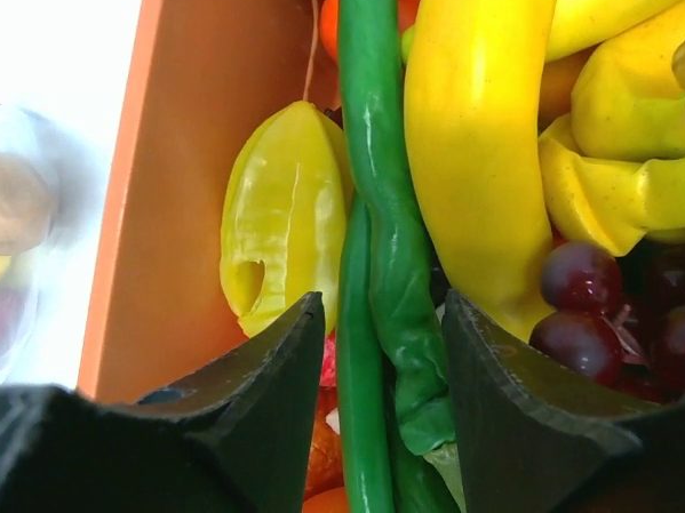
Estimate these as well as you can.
If the banana were picked up and set down at the yellow starfruit, it would have traveled across the image to the left.
In this shot, the vertical image direction of the yellow starfruit with respect to the banana is down.
